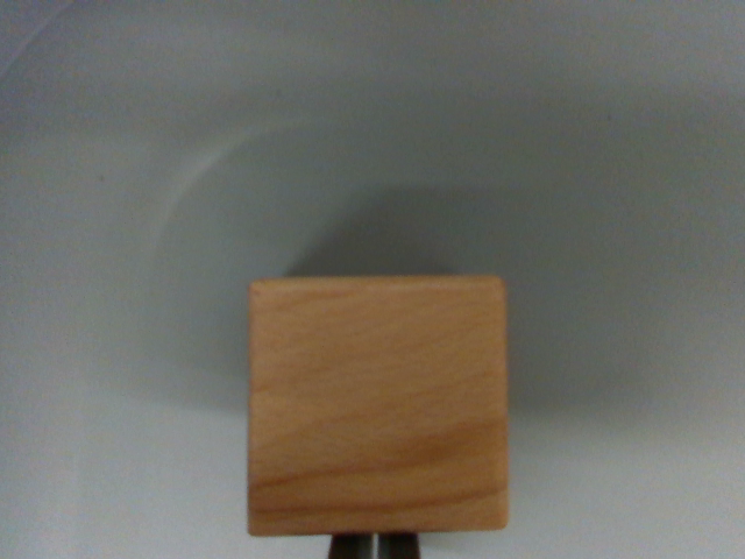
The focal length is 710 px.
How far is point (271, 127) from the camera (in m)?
0.159
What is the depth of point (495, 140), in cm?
16.1
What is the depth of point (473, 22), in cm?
15.9
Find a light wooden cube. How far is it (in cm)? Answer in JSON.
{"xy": [378, 402], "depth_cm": 11.8}
